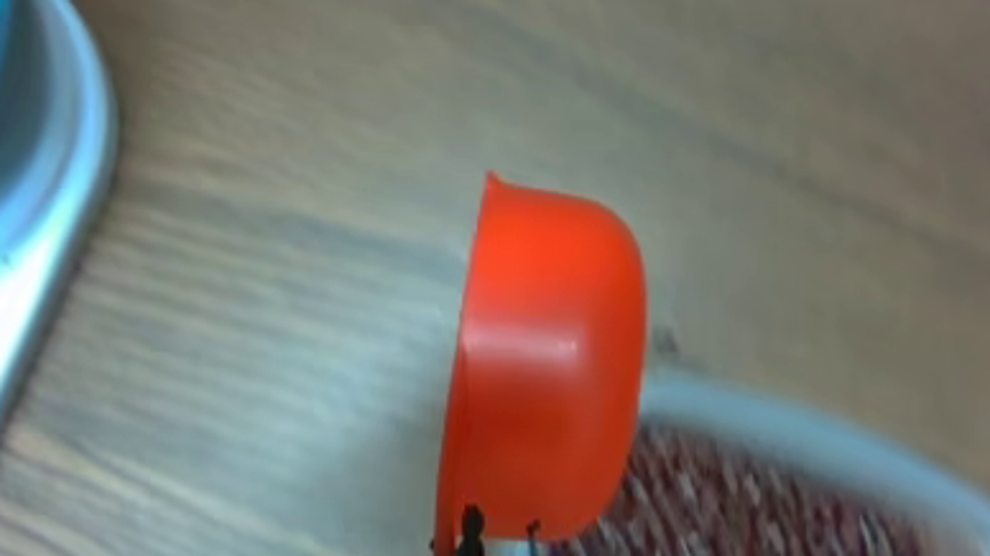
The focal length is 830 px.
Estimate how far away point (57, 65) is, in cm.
28.3
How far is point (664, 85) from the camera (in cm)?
33.7
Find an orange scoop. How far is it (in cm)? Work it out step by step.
Pixel: (554, 312)
Opposite edges: (523, 536), (574, 198)
Apparent size = sqrt((574 - 523)^2 + (536 - 198)^2) = 342 px
Real size: about 5.4 cm
Depth = focal length * real size / apparent size = 830 * 5.4 / 342 = 13.1 cm
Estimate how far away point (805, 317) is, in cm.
32.7
